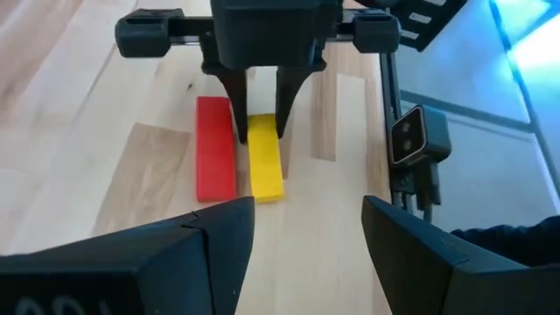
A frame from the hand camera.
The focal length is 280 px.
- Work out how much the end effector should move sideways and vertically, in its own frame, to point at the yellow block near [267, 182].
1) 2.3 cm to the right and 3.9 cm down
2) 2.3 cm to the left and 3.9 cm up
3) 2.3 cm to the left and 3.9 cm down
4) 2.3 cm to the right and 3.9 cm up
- 3
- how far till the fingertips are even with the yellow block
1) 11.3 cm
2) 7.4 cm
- 1
